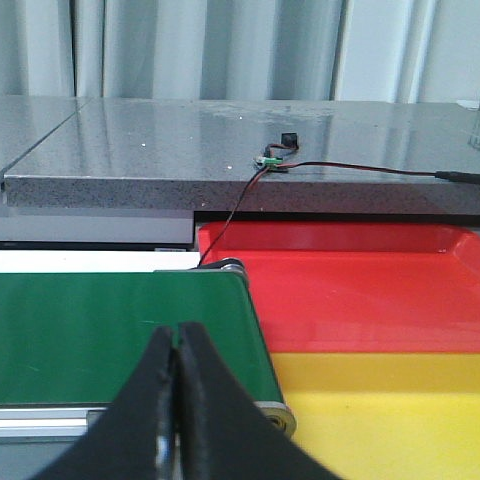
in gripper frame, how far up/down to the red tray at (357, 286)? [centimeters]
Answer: down 17.0 centimeters
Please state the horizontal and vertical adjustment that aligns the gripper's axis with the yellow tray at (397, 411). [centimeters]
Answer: right 15.6 centimeters; down 17.9 centimeters
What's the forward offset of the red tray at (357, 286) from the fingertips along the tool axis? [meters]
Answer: 0.372 meters
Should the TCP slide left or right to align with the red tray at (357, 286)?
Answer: right
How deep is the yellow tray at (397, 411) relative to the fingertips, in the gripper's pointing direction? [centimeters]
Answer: 19.4 centimeters
